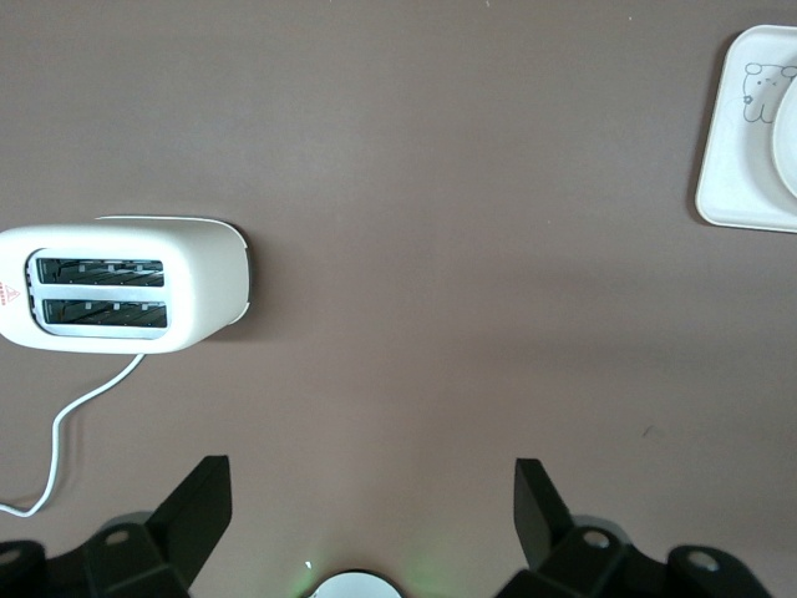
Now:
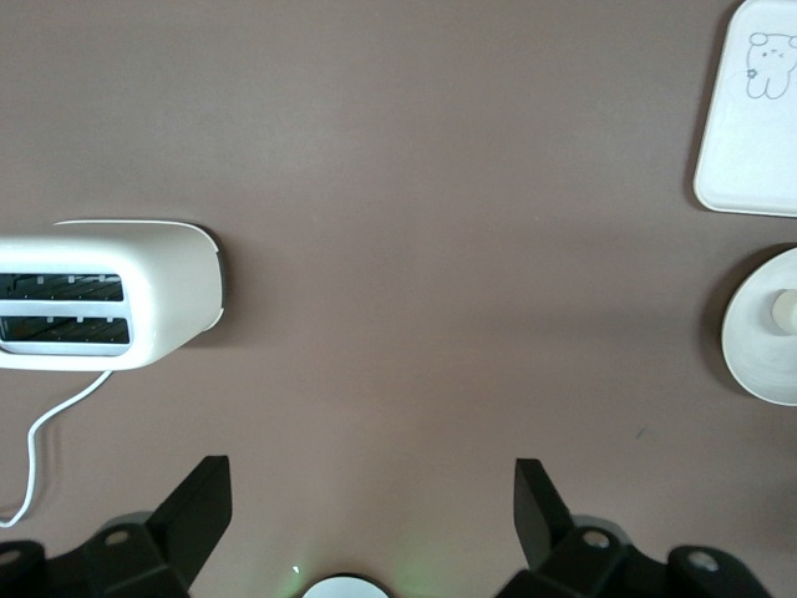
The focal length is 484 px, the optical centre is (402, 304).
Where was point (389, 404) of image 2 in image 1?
[404, 399]
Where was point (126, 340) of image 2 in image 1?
[164, 324]
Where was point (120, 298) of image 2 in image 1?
[160, 284]
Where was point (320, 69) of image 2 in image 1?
[349, 79]
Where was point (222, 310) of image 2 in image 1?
[248, 304]
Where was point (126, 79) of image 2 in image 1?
[167, 85]
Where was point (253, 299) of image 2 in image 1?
[277, 295]
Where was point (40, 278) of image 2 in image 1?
[82, 267]
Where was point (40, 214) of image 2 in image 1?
[78, 210]
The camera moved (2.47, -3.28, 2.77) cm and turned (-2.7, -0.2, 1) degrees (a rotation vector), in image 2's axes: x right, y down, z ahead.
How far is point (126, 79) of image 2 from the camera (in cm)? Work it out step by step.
Match in image 1: (167, 85)
Lens distortion: small
Without the rotation = (167, 85) rotated by (2.7, 0.2, -1) degrees = (160, 62)
Parallax in x = 160 − 126 = 34 px
Pixels from centre = 160 − 402 = -242 px
Depth = (focal length × move right − pixels from centre × move ahead) / parallax = (484 × 2.47 − (-242) × 2.77) / 34 = (1195.48 − (-670.34)) / 34 = 1865.82 / 34 = 54.9 cm
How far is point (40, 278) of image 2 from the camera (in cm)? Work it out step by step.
Match in image 1: (82, 267)
Lens distortion: small
Without the rotation = (82, 267) rotated by (2.7, 0.2, -1) degrees = (82, 250)
Parallax in x = 82 − 40 = 42 px
Pixels from centre = 82 − 402 = -320 px
Depth = (focal length × move right − pixels from centre × move ahead) / parallax = (484 × 2.47 − (-320) × 2.77) / 42 = (1195.48 − (-886.4)) / 42 = 2081.88 / 42 = 49.6 cm
